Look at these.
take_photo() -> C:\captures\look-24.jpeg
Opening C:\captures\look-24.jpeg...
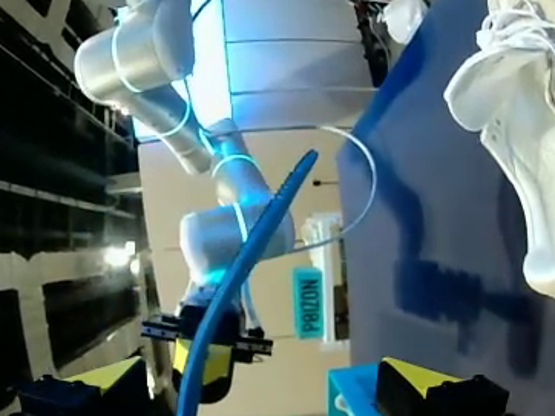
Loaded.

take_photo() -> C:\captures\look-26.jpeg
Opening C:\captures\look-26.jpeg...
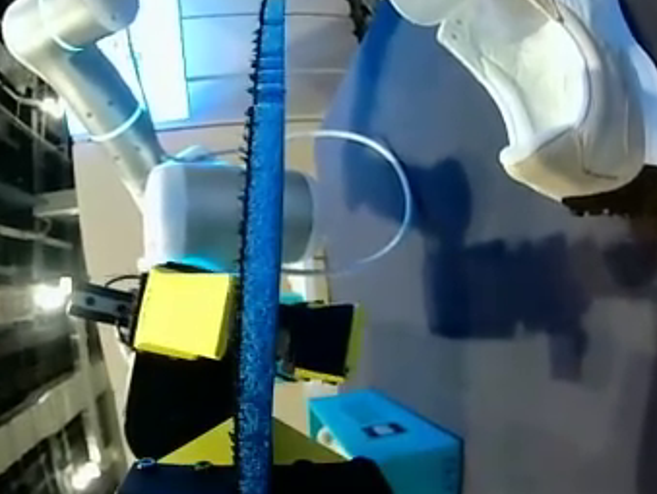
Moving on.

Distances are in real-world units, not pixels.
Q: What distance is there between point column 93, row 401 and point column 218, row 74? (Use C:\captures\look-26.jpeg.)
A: 6.49 meters
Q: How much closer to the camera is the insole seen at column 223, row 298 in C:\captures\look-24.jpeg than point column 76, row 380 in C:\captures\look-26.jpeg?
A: 5.62 meters
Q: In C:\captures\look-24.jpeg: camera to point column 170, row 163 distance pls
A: 2.22 meters
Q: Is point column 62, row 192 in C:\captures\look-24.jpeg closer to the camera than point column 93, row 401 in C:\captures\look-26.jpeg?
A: yes
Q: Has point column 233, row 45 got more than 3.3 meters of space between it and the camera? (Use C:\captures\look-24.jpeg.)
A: no
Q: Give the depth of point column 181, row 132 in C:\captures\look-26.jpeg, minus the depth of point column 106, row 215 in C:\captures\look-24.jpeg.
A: -3.87 meters
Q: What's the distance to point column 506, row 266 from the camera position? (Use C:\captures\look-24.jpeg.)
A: 0.31 meters
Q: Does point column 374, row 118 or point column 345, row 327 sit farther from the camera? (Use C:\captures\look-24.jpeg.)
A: point column 345, row 327
